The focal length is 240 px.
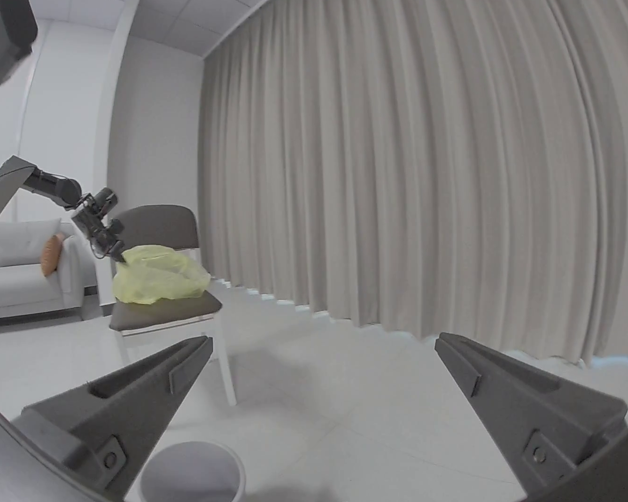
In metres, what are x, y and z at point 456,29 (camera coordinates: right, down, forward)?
(0.746, -1.126, 0.828)

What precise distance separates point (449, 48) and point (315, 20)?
110.1cm

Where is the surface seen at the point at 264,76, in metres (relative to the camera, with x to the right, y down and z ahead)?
(-0.467, -1.562, 1.851)

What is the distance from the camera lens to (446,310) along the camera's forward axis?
3.824 feet

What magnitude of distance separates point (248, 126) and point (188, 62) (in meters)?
1.79

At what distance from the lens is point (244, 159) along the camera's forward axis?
2.13 meters

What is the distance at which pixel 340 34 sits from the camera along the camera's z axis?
48.87 inches

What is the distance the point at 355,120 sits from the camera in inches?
52.40

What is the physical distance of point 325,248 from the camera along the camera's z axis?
1.72m

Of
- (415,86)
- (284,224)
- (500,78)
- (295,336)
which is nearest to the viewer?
(500,78)

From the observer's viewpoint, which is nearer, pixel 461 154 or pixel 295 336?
pixel 461 154

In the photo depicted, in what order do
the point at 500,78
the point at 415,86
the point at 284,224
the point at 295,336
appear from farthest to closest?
the point at 284,224 > the point at 295,336 > the point at 415,86 > the point at 500,78

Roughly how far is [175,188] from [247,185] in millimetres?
1200

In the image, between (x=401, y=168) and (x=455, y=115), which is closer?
(x=455, y=115)

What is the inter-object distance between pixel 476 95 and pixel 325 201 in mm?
1068

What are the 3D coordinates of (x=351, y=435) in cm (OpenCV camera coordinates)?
(12.0, 62.7, 72.5)

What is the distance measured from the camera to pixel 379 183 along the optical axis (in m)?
1.34

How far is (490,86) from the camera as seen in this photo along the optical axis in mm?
790

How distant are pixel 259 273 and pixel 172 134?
2070mm

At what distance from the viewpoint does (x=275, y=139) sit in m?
1.84

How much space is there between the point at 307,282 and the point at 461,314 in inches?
43.78

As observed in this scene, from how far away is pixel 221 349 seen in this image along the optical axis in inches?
33.30

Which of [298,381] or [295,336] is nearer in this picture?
[298,381]
